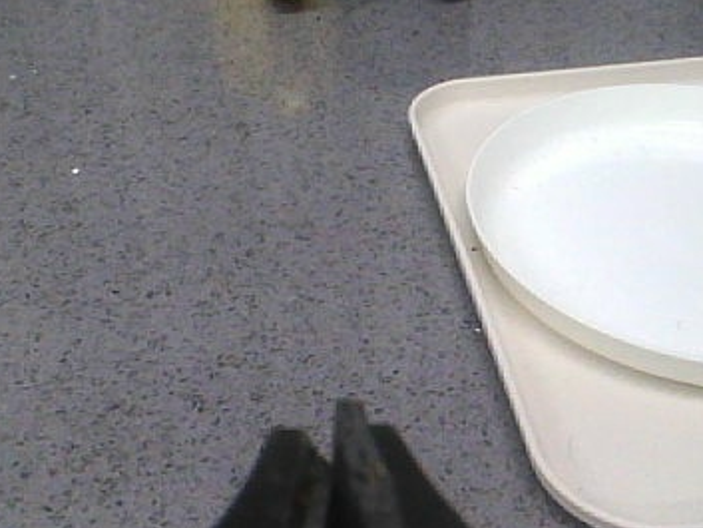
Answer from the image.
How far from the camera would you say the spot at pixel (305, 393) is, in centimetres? 33.4
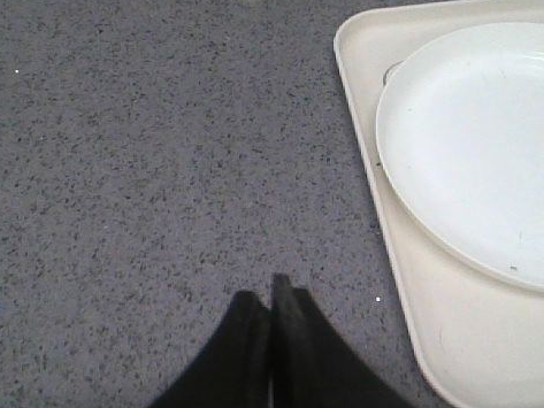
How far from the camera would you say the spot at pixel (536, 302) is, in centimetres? 27.6
